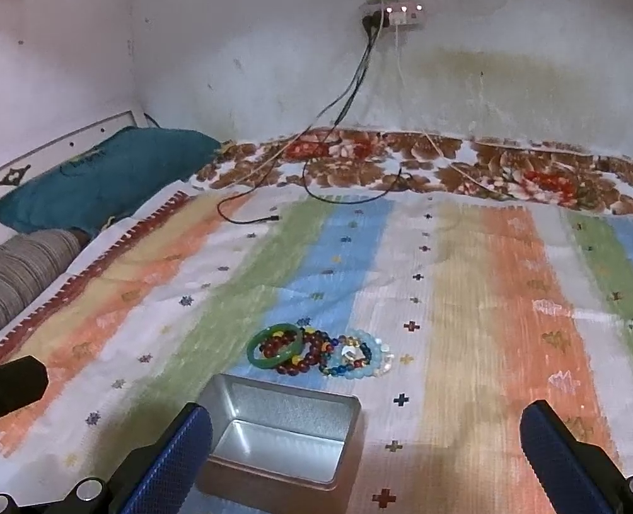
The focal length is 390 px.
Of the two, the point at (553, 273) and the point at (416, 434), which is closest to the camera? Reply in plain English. The point at (416, 434) is nearer the lens.
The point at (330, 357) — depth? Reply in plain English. Depth: 17.2in.
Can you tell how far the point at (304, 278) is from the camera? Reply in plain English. Looks like 23.3in.
